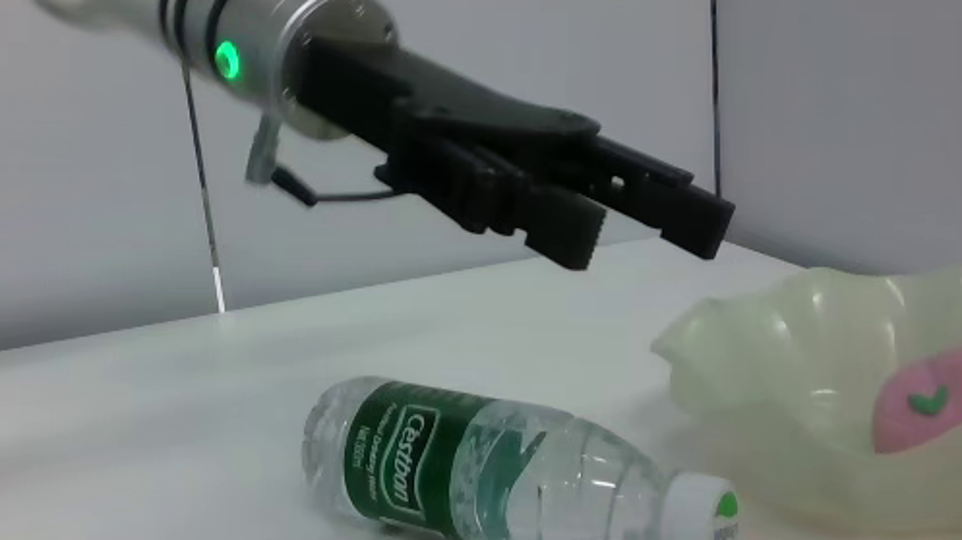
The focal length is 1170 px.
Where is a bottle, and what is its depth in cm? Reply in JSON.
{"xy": [519, 482], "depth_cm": 43.2}
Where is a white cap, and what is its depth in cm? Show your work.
Position in the image: (699, 521)
Edge pixels: (661, 521), (738, 532)
Size in the image = sqrt((738 - 661)**2 + (532 - 521)**2) = 78 px
Actual size ~ 2.8 cm
Distance from the camera = focal length * actual size / size in the image = 1170 * 2.8 / 78 = 42.0 cm
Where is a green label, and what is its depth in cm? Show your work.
Position in the image: (407, 430)
Edge pixels: (395, 523), (426, 387)
Size in the image = sqrt((426 - 395)**2 + (523 - 387)**2) = 139 px
Actual size ~ 5.6 cm
Distance from the camera = focal length * actual size / size in the image = 1170 * 5.6 / 139 = 47.1 cm
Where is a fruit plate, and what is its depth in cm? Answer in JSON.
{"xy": [781, 368], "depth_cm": 56.2}
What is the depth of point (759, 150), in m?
0.88
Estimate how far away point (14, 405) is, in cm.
70.1
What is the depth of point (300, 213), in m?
0.87
